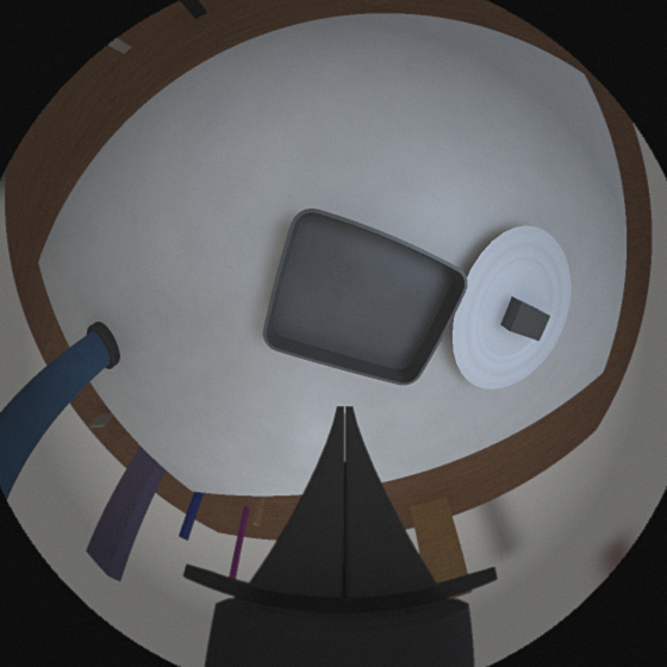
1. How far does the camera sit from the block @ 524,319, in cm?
22.3 centimeters.
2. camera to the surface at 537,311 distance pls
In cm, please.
21.7 centimeters.
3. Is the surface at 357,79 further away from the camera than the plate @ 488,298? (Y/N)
N.
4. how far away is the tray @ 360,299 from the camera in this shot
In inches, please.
9.4 inches.
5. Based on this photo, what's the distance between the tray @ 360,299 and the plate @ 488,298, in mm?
164 millimeters.
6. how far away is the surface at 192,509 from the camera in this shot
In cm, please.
137.6 centimeters.
